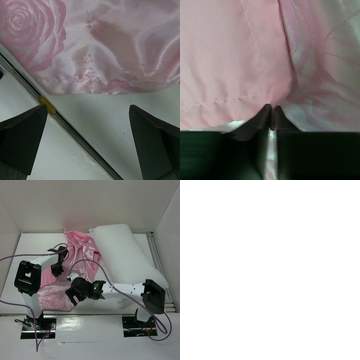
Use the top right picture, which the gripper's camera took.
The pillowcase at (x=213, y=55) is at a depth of 15 centimeters.
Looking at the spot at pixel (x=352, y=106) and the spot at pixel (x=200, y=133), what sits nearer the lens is the spot at pixel (x=200, y=133).
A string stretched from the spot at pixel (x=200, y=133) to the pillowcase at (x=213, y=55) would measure 13 centimeters.
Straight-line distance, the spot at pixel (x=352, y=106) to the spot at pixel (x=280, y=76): 7 centimeters.
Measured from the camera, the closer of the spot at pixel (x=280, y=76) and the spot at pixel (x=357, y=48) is the spot at pixel (x=357, y=48).
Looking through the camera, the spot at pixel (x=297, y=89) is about 14 centimeters away.
